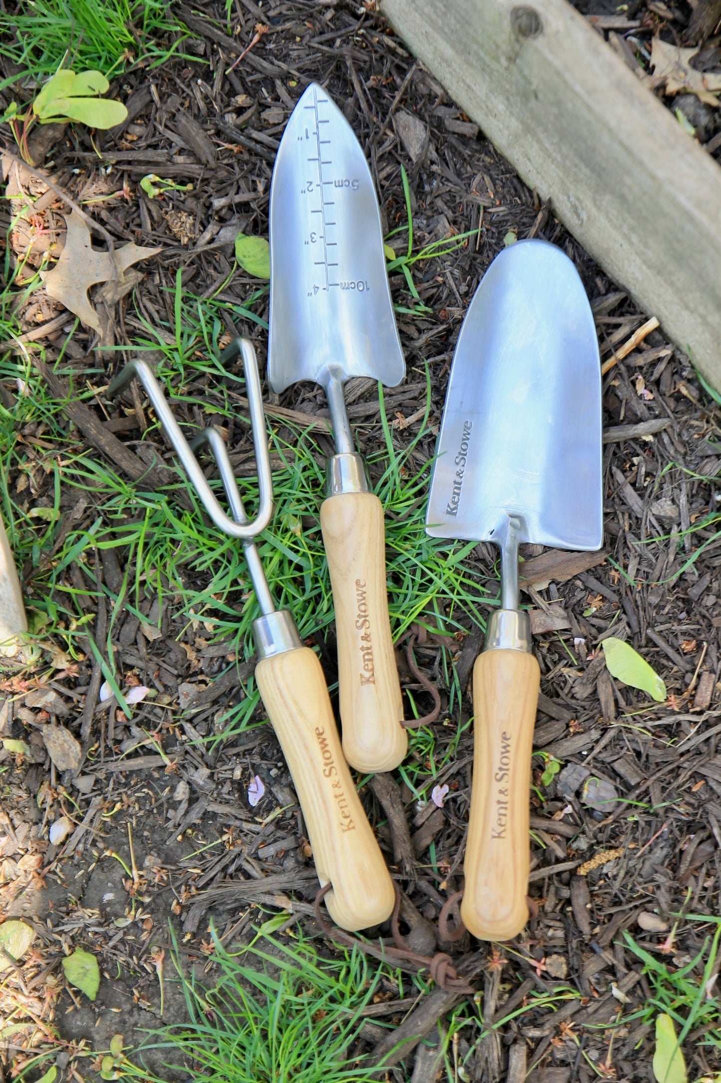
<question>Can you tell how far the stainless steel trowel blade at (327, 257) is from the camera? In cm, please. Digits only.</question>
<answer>56.5</answer>
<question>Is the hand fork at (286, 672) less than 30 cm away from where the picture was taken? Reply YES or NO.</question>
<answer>NO</answer>
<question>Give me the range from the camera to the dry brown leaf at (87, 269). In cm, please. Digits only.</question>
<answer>57.4</answer>
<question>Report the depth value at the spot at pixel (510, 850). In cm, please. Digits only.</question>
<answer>49.2</answer>
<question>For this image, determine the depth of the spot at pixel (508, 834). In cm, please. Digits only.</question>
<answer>49.3</answer>
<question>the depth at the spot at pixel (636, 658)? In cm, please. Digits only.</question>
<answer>54.5</answer>
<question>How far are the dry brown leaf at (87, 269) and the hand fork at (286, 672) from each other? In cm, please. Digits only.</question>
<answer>23.5</answer>
